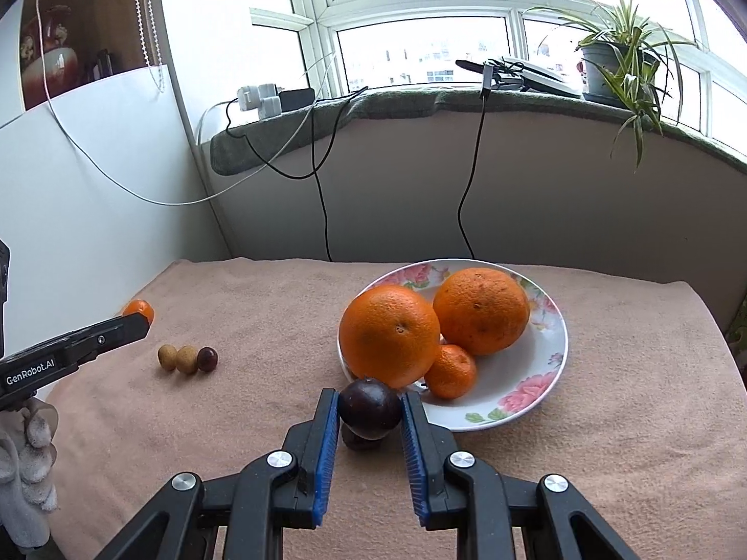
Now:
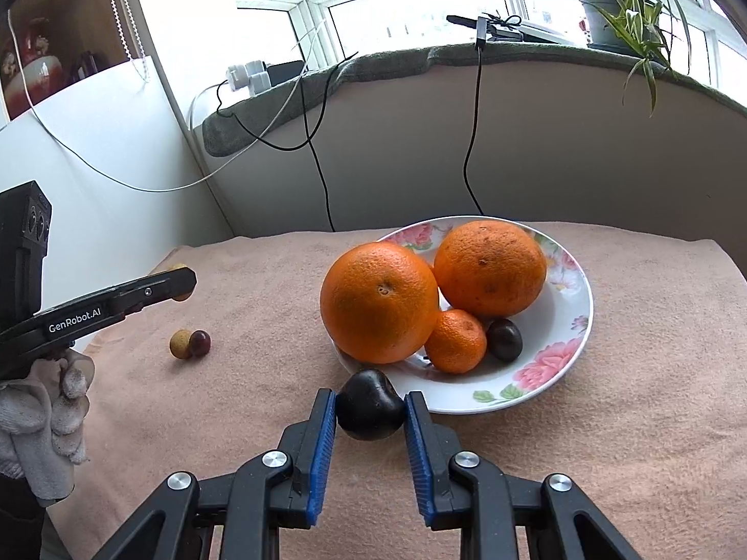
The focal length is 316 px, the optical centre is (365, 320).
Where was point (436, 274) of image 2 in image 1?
[438, 314]
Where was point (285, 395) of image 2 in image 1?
[294, 412]
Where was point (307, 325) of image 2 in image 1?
[313, 350]
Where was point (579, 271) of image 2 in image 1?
[558, 314]
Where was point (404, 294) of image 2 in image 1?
[415, 333]
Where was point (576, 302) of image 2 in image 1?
[554, 340]
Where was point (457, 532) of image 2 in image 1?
[453, 531]
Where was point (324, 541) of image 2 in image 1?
[337, 540]
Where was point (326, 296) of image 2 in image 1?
[348, 330]
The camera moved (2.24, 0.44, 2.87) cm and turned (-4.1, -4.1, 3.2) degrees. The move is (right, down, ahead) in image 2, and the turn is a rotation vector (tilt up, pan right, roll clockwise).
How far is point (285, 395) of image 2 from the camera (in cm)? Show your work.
In image 1: (294, 412)
Lens distortion: small
Without the rotation = (294, 412) rotated by (4.1, 4.1, -3.2) degrees = (323, 390)
Disparity in x = 323 - 285 = 38 px
Pixels from centre = 323 - 365 = -42 px
Depth = (focal length * move right - pixels from centre * move ahead) / disparity = (316 * 2.24 - (-42) * 2.87) / 38 = (707.84 - (-120.54)) / 38 = 828.38 / 38 = 21.8 cm
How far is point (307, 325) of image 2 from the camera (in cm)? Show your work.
In image 1: (313, 350)
Lens distortion: small
Without the rotation = (313, 350) rotated by (4.1, 4.1, -3.2) degrees = (337, 329)
Disparity in x = 337 - 307 = 30 px
Pixels from centre = 337 - 365 = -28 px
Depth = (focal length * move right - pixels from centre * move ahead) / disparity = (316 * 2.24 - (-28) * 2.87) / 30 = (707.84 - (-80.36)) / 30 = 788.2 / 30 = 26.3 cm
